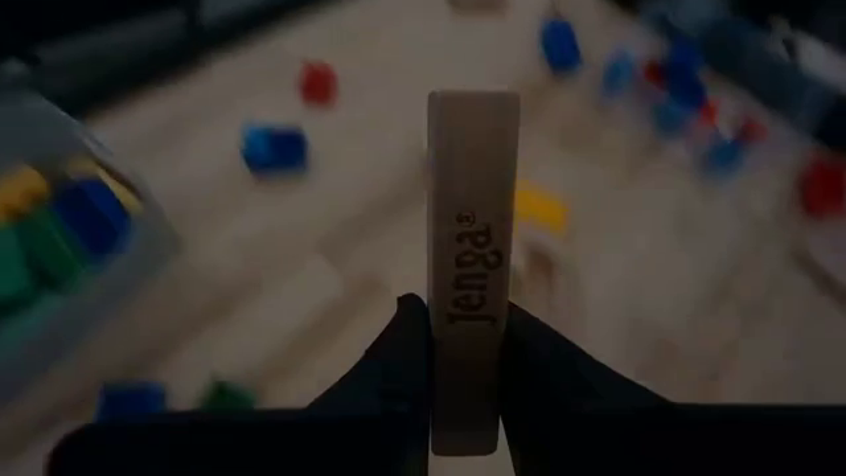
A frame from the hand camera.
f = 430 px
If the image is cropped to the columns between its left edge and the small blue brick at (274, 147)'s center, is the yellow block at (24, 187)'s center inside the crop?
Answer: Yes
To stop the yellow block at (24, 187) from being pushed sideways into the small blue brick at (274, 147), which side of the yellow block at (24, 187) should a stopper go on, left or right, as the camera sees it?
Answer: Right
